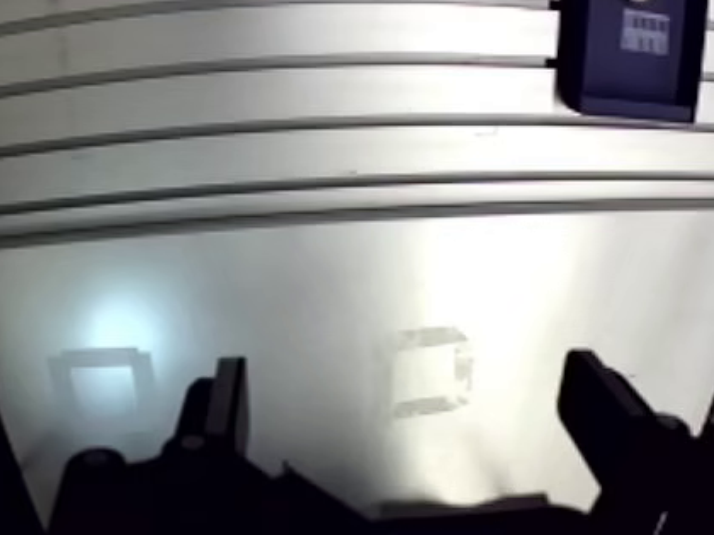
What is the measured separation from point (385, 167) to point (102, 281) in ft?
0.828

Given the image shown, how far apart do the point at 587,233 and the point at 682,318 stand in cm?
17.5

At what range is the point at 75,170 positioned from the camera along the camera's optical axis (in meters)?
0.484

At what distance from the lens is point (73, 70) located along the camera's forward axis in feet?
1.476

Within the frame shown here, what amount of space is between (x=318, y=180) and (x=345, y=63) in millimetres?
99

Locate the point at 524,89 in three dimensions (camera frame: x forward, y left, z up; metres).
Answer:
(0.518, -0.141, 0.148)

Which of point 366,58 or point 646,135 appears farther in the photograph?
point 646,135

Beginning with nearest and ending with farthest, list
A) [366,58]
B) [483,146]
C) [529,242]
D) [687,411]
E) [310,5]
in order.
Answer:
[310,5], [366,58], [483,146], [529,242], [687,411]

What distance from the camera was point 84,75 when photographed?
1.499 feet

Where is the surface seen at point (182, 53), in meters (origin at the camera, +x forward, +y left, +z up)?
(0.462, 0.128, 0.163)

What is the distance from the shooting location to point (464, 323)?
59.6 cm

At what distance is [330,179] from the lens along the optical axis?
0.529 meters

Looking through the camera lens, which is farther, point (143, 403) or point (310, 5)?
point (143, 403)

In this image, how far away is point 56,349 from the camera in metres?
0.535

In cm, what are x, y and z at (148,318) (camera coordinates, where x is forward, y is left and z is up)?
(53.9, 17.8, -4.3)

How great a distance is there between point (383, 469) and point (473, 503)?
130mm

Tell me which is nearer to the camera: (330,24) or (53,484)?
(330,24)

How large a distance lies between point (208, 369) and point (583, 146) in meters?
0.390

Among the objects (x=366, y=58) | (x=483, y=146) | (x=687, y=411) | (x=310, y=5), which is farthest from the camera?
(x=687, y=411)

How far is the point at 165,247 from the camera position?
0.515 meters

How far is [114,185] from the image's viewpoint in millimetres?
495

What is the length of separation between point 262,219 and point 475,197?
0.182 meters

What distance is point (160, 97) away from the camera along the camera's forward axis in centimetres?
47.3
